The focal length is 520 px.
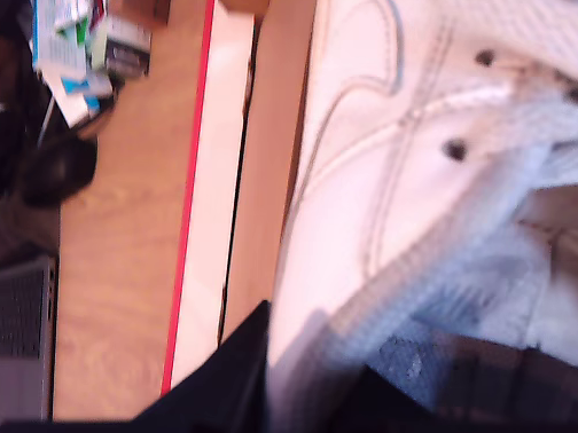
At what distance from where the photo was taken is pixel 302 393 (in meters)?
0.09

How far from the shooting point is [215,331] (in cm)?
41.0

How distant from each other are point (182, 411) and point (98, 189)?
0.60 m

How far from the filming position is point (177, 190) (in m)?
0.51

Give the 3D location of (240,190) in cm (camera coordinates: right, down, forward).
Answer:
(-3.8, -2.0, 40.9)

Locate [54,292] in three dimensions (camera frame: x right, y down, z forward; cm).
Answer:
(-29.9, 9.7, 66.2)

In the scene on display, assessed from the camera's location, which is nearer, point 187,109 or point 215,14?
point 215,14

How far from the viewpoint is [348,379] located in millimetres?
90

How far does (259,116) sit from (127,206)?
25.0 cm

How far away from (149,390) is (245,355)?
0.44 m

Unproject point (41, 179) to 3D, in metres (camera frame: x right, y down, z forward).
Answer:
(-0.303, -0.046, 0.632)

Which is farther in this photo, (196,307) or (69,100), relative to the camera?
(69,100)

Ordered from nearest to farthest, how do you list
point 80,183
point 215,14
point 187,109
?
point 215,14, point 187,109, point 80,183

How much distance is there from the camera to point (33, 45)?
53.9 centimetres

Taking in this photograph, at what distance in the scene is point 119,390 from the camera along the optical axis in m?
0.53

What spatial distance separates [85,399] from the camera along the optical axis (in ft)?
1.92

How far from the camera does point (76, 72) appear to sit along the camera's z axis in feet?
1.83

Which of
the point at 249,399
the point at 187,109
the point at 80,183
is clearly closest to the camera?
the point at 249,399

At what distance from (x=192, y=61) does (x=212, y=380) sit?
47.5cm

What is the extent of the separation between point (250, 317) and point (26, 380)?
665 millimetres

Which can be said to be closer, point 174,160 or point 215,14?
point 215,14

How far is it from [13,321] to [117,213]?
0.916ft

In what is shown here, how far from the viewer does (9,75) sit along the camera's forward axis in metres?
0.72
